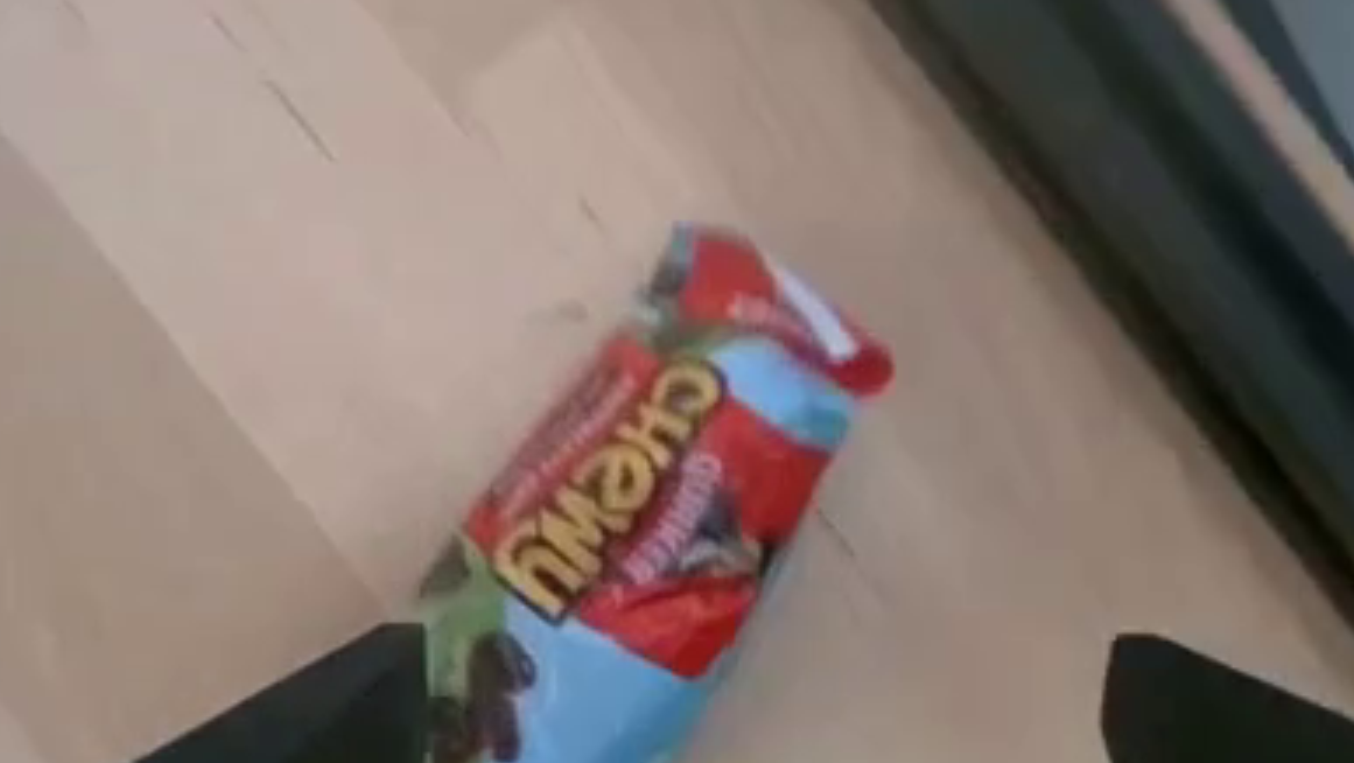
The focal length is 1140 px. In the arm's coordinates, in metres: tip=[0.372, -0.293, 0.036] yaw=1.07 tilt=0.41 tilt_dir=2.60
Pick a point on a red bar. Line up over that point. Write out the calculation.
Red bar: pixel (645, 544)
Spot straight below the gripper: (745, 663)
Offset right in the image ≈ -0.013 m
Offset up in the image ≈ 0.015 m
Image right, in the arm's axes = (cos(yaw), sin(yaw)) = (cos(1.07), sin(1.07)) = (0.480, 0.877)
Image up, in the arm's axes = (-sin(yaw), cos(yaw)) = (-0.877, 0.480)
Move = offset right × image right + offset up × image up = -0.013 × (0.480, 0.877) + 0.015 × (-0.877, 0.480) = (-0.019, -0.004) m
Target = tip + move = (0.372, -0.293) + (-0.019, -0.004) = (0.353, -0.297) m
Distance to move = √((-0.019)² + (-0.004)²) = 0.019 m
Lined up before the move (within 0.02 m)? 0.019 < 0.02, so yes
